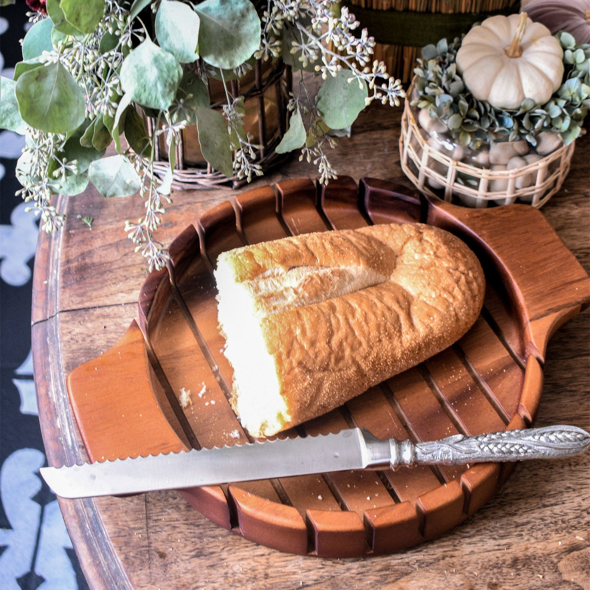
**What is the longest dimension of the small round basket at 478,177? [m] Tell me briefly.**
End to end, the small round basket at 478,177 spans about 0.13 m.

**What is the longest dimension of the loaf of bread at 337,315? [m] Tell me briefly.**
End to end, the loaf of bread at 337,315 spans about 0.18 m.

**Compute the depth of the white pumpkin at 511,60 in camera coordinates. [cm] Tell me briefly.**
The white pumpkin at 511,60 lies at roughly 72 cm from the camera.

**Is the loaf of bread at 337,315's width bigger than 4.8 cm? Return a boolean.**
True

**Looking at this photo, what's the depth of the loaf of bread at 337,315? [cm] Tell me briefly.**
In this image, the depth of the loaf of bread at 337,315 is roughly 66 cm.

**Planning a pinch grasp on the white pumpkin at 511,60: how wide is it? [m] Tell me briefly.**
Side to side, the width of the white pumpkin at 511,60 is about 0.08 m.

